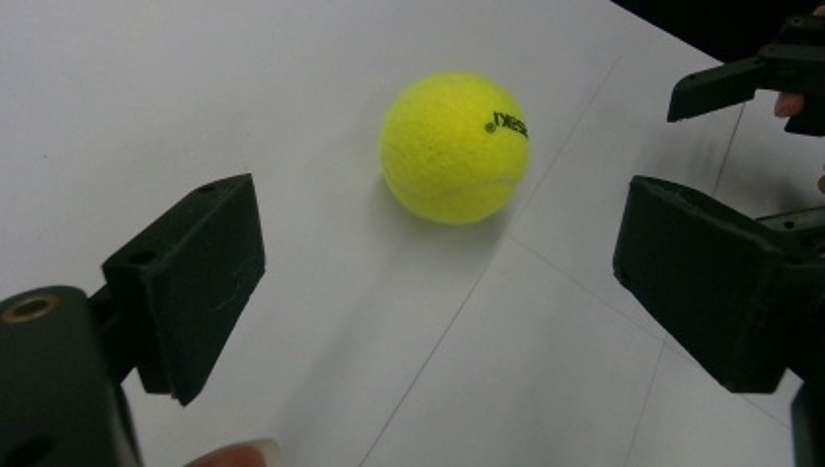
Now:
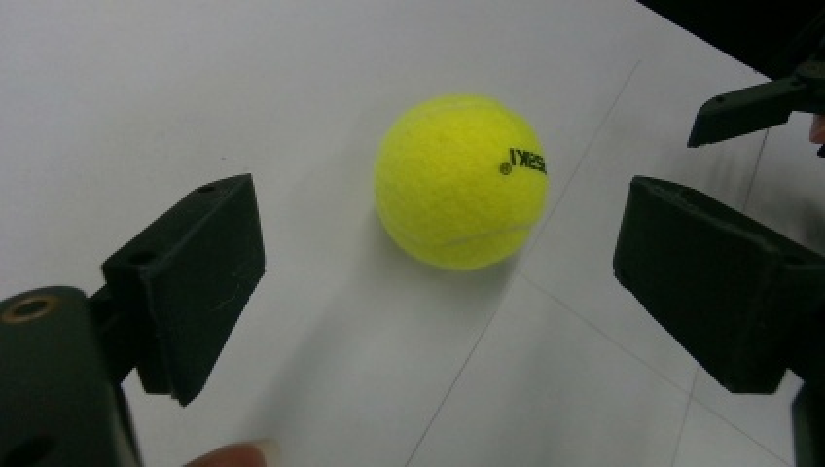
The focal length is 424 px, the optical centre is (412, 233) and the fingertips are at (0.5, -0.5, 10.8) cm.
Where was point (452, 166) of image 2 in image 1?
[446, 125]
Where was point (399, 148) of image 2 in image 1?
[401, 115]
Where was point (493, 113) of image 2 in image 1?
[480, 84]
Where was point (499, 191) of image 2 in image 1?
[485, 146]
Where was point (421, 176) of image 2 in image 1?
[419, 134]
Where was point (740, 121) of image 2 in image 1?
[712, 96]
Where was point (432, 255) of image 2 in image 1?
[430, 207]
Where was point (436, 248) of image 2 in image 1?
[433, 199]
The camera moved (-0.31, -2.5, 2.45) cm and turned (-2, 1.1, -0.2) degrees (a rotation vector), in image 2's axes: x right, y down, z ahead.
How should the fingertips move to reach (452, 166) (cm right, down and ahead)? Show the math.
In image 1: (446, 125)
Lens distortion: small
Without the rotation = (446, 125) rotated by (2, -1.1, 0.2) degrees = (439, 109)
Parallax in y = 109 − 166 = -57 px
Pixels from centre = 109 − 233 = -124 px
Depth = (focal length × move down − pixels from centre × move ahead) / parallax = (424 × (-2.5) − (-124) × 2.45) / (-57) = (-1060 − (-303.8)) / (-57) = -756.2 / (-57) = 13.3 cm
Right of the camera = (x − centre x) × depth / focal length = (452 − 412) × 13.3 / 424 = 1.3 cm
Down from the camera = (y − centre y) × depth / focal length = (166 − 233) × 13.3 / 424 = -2.1 cm
From the fingertips = (right, down, depth) − fingertips = (1.3, -2.1, 13.3) − (0.5, -0.5, 10.8) = (0.8, -1.6, 2.5) cm
Between the fingers? no
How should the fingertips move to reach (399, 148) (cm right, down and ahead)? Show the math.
In image 1: (401, 115)
Lens distortion: small
Without the rotation = (401, 115) rotated by (2, -1.1, 0.2) degrees = (393, 99)
Parallax in y = 99 − 148 = -49 px
Pixels from centre = 99 − 233 = -134 px
Depth = (focal length × move down − pixels from centre × move ahead) / parallax = (424 × (-2.5) − (-134) × 2.45) / (-49) = (-1060 − (-328.3)) / (-49) = -731.7 / (-49) = 14.9 cm
Right of the camera = (x − centre x) × depth / focal length = (399 − 412) × 14.9 / 424 = -0.5 cm
Down from the camera = (y − centre y) × depth / focal length = (148 − 233) × 14.9 / 424 = -3.0 cm
From the fingertips = (right, down, depth) − fingertips = (-0.5, -3.0, 14.9) − (0.5, -0.5, 10.8) = (-1.0, -2.5, 4.1) cm
Between the fingers? no
